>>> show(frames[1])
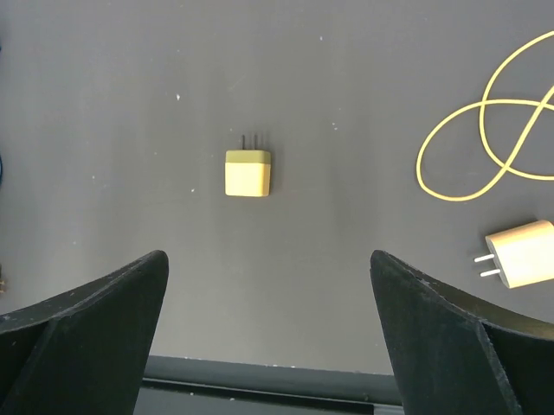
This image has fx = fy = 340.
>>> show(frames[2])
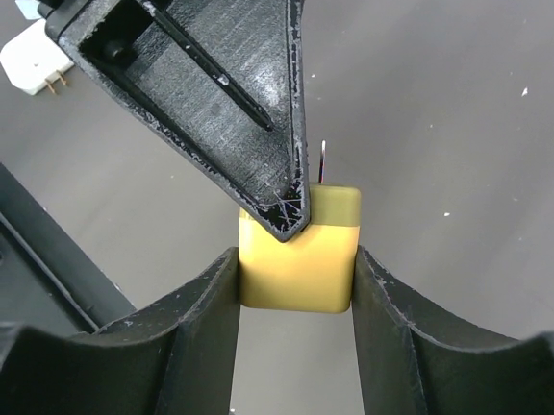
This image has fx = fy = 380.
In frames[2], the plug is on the left.
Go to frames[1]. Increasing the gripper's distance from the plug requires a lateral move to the left.
